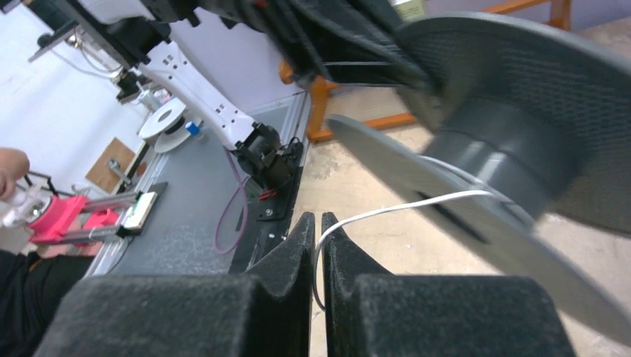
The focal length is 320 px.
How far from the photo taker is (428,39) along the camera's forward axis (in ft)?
0.537

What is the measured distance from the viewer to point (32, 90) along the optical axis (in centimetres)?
231.2

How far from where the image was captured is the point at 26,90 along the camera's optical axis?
2283 millimetres

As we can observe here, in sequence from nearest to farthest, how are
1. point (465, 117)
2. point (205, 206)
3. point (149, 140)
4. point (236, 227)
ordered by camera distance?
point (465, 117), point (236, 227), point (205, 206), point (149, 140)

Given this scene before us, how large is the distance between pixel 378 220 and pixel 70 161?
2.812 m

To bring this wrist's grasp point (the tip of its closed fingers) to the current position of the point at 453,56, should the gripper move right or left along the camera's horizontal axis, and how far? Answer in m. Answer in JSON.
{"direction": "right", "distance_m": 0.067}

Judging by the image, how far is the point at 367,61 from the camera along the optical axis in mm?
208

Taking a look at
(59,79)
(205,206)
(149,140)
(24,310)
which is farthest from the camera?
(59,79)

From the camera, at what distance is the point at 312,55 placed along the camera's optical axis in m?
0.219

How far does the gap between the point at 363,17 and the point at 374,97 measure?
0.548 metres

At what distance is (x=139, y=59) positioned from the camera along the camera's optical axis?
1.545 feet

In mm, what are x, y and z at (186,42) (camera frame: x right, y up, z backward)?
(-339, 354, -805)

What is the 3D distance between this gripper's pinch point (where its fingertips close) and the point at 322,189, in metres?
0.489

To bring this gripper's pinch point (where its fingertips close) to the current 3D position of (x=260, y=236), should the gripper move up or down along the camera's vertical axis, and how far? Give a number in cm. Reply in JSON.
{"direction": "down", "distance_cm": 8.8}

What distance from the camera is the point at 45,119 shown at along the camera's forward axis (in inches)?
92.75

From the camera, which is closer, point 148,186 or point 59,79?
point 148,186

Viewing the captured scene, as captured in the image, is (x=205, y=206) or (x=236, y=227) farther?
(x=205, y=206)

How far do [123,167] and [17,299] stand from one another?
2.132m

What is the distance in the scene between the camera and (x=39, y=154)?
2294 mm

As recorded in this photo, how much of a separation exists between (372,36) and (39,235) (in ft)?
3.912

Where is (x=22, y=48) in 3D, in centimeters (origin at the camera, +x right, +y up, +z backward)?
(-214.2, 96.9, -229.3)

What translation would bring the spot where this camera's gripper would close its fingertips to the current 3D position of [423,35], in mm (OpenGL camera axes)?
(54, 91, -14)

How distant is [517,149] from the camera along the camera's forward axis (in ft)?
0.504

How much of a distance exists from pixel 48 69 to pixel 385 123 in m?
2.916

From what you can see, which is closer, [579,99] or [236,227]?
[579,99]

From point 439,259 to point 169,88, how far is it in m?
0.487

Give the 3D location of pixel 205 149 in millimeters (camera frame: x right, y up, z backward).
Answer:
(-334, 99, -924)
